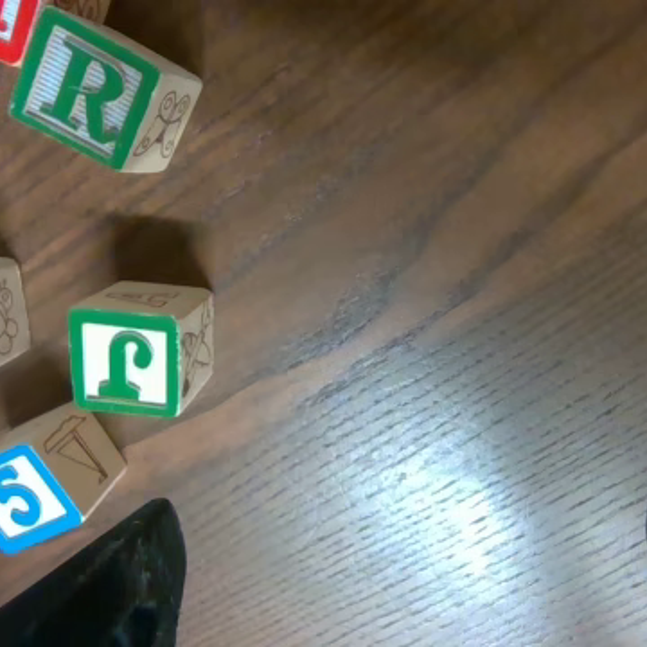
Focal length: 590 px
> Say the move that gets the fingers lined up with the red-faced block.
[a] 9.2cm left, 7.5cm up [b] 9.2cm left, 7.5cm down [c] 9.2cm right, 7.5cm up [d] 9.2cm right, 7.5cm down
[a]
> Robot self-check: advance 5.9cm in gripper direction; still short of the red-faced block?
[a] No [b] Yes
[b]
